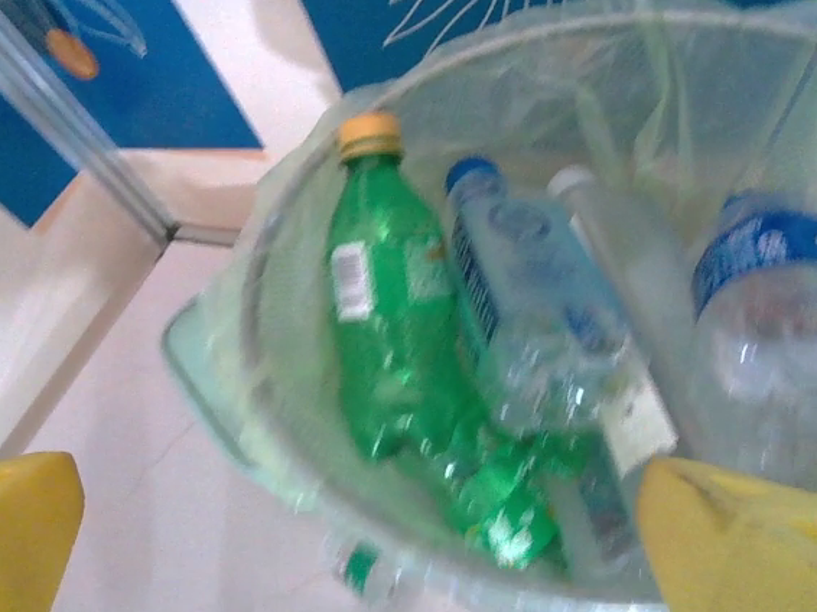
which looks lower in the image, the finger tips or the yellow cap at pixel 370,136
the finger tips
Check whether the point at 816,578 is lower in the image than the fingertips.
yes
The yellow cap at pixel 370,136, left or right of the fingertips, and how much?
0.5cm right
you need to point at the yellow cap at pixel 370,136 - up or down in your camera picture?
up
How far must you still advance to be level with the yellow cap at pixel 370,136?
20.4cm
